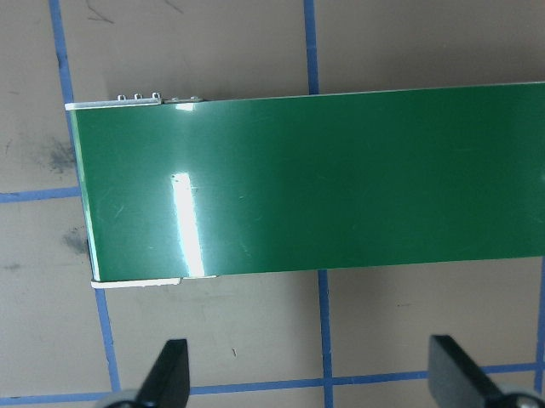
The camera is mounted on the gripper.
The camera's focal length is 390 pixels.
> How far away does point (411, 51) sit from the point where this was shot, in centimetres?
That's 38.4cm.
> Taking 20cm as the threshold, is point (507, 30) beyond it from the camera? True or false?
true
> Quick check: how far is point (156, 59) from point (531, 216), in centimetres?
My estimate is 37.6cm.
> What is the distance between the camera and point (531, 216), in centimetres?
Depth: 34.5cm.
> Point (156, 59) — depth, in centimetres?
The depth is 38.5cm.
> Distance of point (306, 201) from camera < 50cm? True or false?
true
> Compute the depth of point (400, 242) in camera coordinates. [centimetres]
The camera is 34.7cm from point (400, 242).
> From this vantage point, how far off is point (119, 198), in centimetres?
Around 34.0cm.
